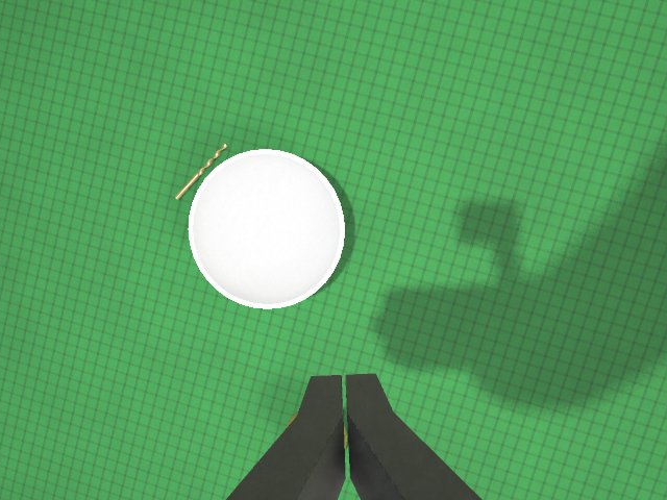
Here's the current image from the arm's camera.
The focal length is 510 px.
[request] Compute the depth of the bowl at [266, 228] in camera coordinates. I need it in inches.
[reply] 14.1 in
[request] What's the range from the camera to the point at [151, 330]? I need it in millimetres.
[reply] 378 mm
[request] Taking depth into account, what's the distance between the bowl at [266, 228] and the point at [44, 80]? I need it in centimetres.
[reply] 19.6 cm
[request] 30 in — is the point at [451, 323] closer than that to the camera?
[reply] yep
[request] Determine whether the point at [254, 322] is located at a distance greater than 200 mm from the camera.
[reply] yep
